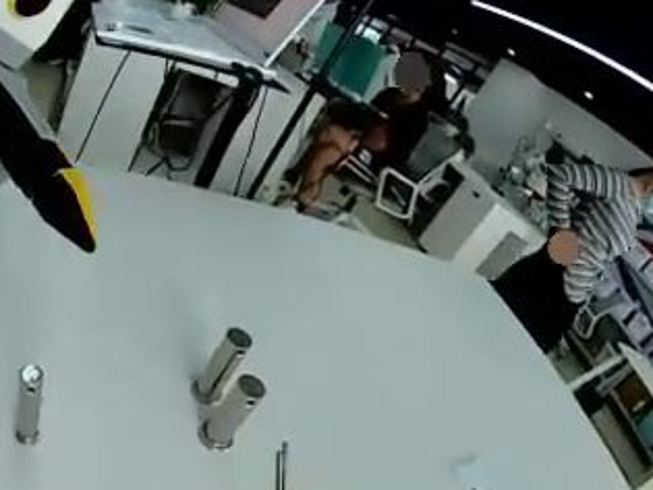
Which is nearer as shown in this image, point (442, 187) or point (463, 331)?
point (463, 331)

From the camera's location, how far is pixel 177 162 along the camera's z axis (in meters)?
2.536

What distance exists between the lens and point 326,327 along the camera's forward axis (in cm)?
48.9

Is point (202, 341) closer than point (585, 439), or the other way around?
point (202, 341)

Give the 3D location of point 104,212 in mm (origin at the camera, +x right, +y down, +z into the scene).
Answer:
(-235, -42, 433)

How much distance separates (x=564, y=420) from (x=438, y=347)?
1.155 ft

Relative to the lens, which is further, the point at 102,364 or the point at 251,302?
the point at 251,302

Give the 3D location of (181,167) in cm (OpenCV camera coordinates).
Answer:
(-84.5, -48.6, 251.7)

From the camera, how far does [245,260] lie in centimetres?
50.7

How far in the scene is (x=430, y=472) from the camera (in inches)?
15.16

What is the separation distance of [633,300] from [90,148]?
16.742 feet

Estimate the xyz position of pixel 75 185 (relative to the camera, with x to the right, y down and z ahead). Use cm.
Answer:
(-13.8, -3.9, 21.9)

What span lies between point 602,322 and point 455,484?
4.686 m

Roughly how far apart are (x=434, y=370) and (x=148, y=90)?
180.1 centimetres

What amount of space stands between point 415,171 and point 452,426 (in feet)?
7.322

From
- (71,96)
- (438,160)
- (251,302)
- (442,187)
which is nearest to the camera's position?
(251,302)

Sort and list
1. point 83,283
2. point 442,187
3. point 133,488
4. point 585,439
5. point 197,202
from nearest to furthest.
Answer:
1. point 133,488
2. point 83,283
3. point 197,202
4. point 585,439
5. point 442,187

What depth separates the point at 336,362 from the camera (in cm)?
44.6

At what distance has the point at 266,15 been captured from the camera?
25.69 inches

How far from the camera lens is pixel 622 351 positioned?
2.203 metres

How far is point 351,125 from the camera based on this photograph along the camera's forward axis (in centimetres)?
230.7

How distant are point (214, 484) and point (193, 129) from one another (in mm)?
2744

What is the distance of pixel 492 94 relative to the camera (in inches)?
214.27
